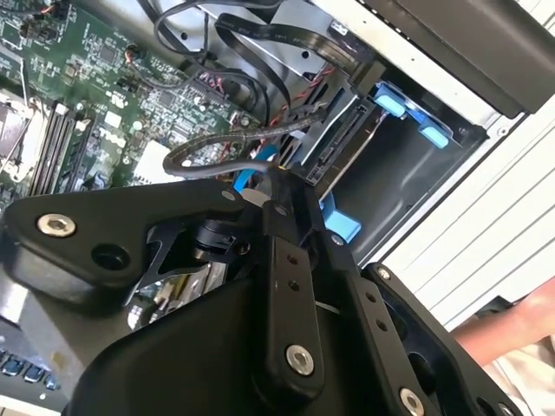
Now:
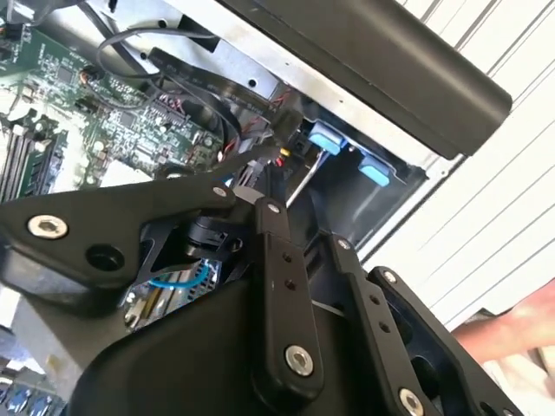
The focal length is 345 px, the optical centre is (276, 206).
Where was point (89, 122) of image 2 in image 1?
[128, 102]
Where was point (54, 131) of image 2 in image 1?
[94, 111]
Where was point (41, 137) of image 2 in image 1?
[81, 117]
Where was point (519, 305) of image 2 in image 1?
[534, 292]
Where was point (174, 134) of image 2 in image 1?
[212, 114]
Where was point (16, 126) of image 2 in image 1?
[58, 105]
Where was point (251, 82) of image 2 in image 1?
[303, 54]
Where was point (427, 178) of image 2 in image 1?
[487, 137]
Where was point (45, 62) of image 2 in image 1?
[89, 42]
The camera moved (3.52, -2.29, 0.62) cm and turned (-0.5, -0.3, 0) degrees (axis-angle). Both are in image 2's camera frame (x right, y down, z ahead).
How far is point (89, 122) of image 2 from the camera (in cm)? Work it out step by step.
Match in image 1: (128, 102)
Lens distortion: small
Corrected for the turn = (128, 102) rotated by (0.5, 0.3, 0) degrees = (130, 99)
Shift in x = 130 - 89 = 41 px
Pixels from centre = 130 - 276 = -146 px
Depth = (focal length · move right - pixels from centre · move ahead) / shift = (345 · 3.52 - (-146) · 0.62) / 41 = (1214.4 - (-90.52)) / 41 = 1304.92 / 41 = 31.8 cm
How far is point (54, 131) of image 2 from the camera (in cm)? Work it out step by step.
Match in image 1: (94, 111)
Lens distortion: small
Corrected for the turn = (94, 111) rotated by (0.5, 0.3, 0) degrees = (96, 108)
Shift in x = 96 - 54 = 42 px
Pixels from centre = 96 - 276 = -180 px
Depth = (focal length · move right - pixels from centre · move ahead) / shift = (345 · 3.52 - (-180) · 0.62) / 42 = (1214.4 - (-111.6)) / 42 = 1326 / 42 = 31.6 cm
